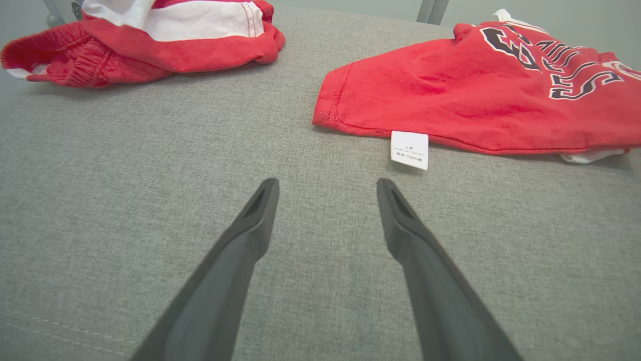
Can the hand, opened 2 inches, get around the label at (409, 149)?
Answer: Yes
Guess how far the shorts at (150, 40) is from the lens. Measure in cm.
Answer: 19.2
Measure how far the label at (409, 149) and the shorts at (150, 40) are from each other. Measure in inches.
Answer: 8.7
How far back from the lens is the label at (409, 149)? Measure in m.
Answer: 0.171
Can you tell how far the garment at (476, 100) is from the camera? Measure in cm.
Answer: 20.2
